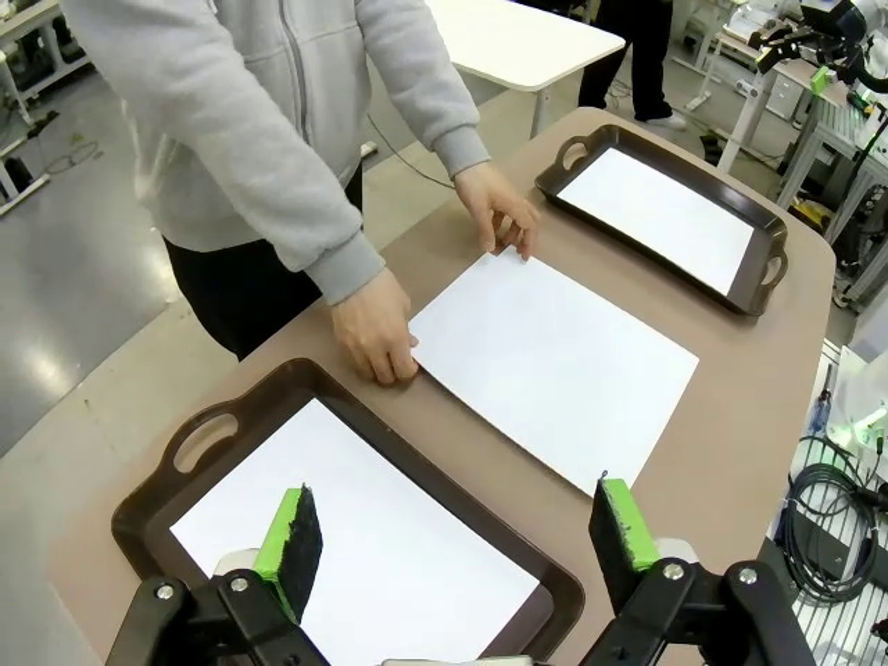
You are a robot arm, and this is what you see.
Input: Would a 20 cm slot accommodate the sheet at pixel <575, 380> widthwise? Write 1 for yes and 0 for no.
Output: 0
